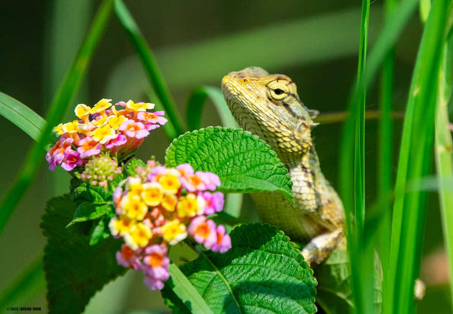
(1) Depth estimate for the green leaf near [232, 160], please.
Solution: around 146 mm
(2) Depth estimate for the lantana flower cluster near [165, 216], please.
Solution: around 129 mm
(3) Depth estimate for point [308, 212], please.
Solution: around 192 mm
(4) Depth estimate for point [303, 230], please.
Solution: around 197 mm
